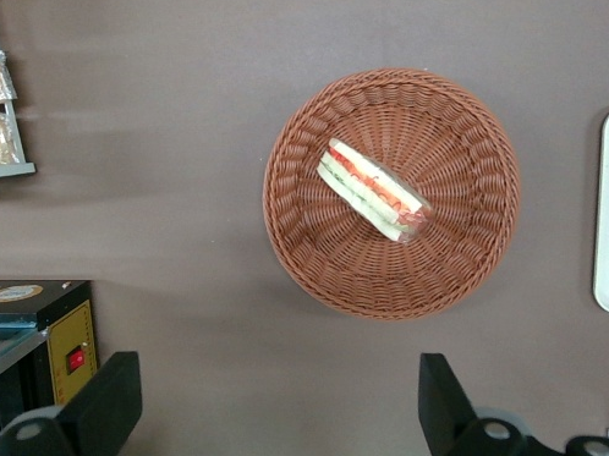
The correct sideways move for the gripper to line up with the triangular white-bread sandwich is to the right.
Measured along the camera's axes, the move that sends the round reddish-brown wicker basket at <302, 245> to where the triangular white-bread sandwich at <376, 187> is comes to 80 mm right, 67 mm up and 92 mm back.
